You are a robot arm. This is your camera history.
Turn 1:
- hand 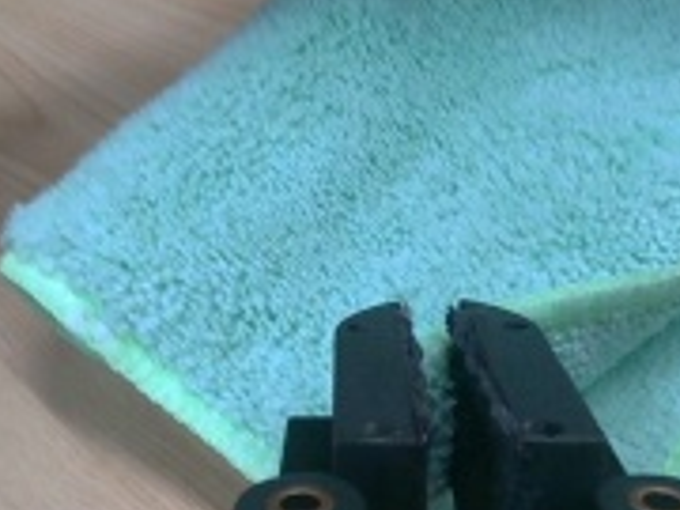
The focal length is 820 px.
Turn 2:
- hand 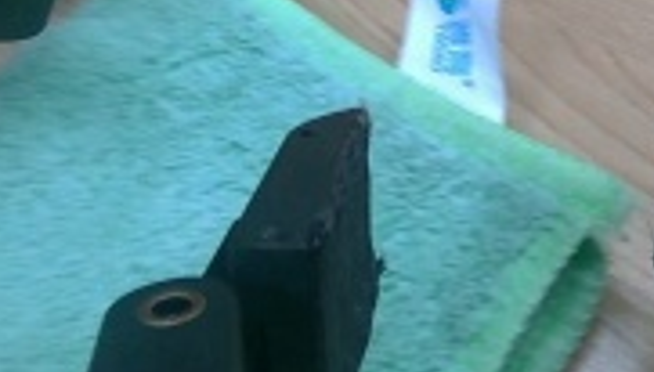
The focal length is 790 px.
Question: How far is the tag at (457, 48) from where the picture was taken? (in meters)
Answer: It's roughly 0.147 m from the lens.

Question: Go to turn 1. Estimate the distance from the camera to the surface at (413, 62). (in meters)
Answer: 0.178 m or so.

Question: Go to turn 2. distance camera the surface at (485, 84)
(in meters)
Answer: Roughly 0.143 m.

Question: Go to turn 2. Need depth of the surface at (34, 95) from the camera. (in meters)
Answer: 0.171 m.

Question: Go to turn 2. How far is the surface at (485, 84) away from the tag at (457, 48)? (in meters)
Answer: ~0.009 m

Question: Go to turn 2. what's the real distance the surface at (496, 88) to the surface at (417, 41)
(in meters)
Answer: About 0.019 m, straight-line.

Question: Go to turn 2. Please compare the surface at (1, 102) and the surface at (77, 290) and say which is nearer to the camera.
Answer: The surface at (77, 290).

